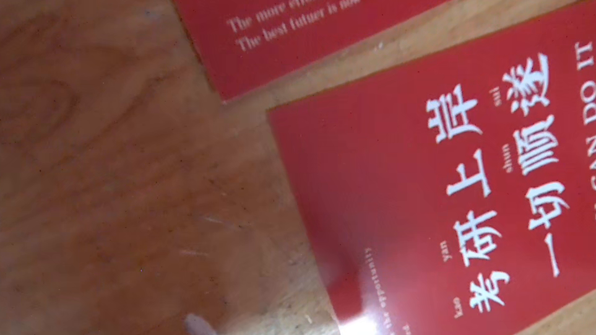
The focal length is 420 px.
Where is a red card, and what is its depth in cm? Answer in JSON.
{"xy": [492, 171], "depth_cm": 13.1}
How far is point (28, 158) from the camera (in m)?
0.090
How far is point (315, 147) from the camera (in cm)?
11.1
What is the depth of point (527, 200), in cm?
13.8
